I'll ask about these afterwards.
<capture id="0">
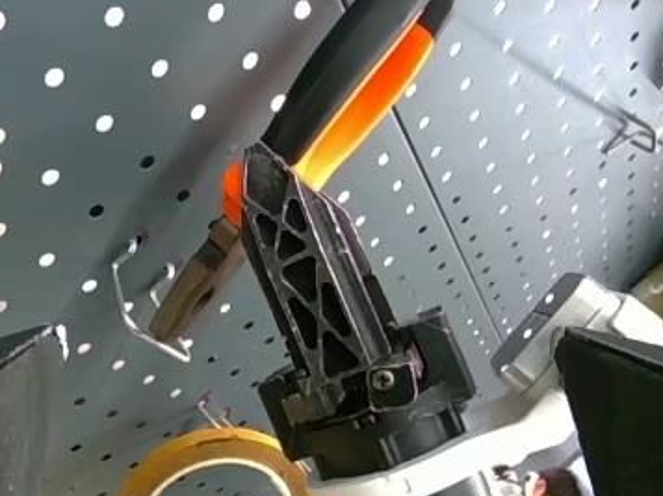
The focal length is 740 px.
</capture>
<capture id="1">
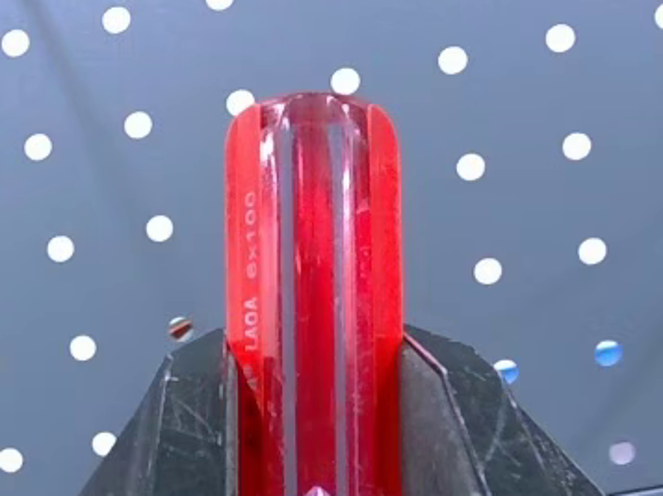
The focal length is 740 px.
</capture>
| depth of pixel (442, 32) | 17.5 cm |
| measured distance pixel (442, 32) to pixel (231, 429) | 12.5 cm |
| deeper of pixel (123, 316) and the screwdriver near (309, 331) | Pixel (123, 316) |
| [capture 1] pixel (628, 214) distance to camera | 17.8 cm |
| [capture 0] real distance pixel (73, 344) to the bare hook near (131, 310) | 2.7 cm |
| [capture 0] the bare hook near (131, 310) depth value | 29.8 cm |
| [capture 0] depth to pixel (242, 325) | 35.9 cm |
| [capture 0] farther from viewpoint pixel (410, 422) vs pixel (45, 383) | Pixel (410, 422) |
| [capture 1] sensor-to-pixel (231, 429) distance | 7.7 cm |
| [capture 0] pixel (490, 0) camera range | 33.1 cm |
